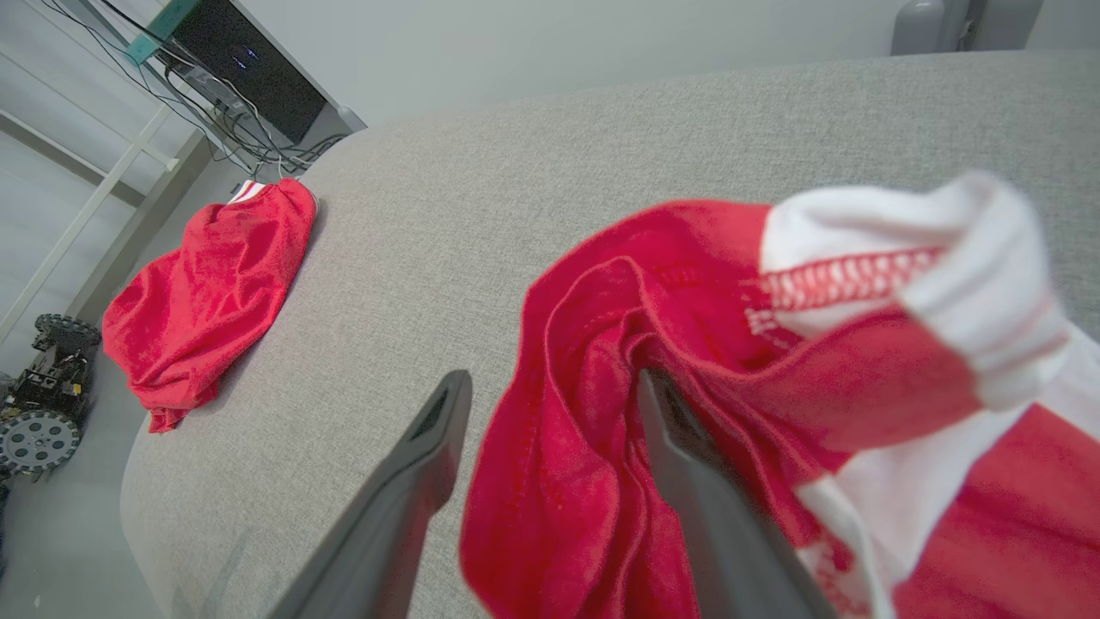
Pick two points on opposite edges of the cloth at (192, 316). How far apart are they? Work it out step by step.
Real size ≈ 21.4 cm
Endpoints: (129, 387), (307, 189)
Apparent size = √((307 − 129)² + (387 − 189)²) = 266 px
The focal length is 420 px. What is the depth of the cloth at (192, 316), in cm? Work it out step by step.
Depth = focal length × real size ÷ apparent size = 420 × 21.4 ÷ 266 = 33.8 cm
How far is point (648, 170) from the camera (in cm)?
23.0
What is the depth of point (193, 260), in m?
0.343
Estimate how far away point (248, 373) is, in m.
0.321
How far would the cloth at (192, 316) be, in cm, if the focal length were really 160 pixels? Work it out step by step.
Depth = focal length × real size ÷ apparent size = 160 × 21.4 ÷ 266 = 12.9 cm
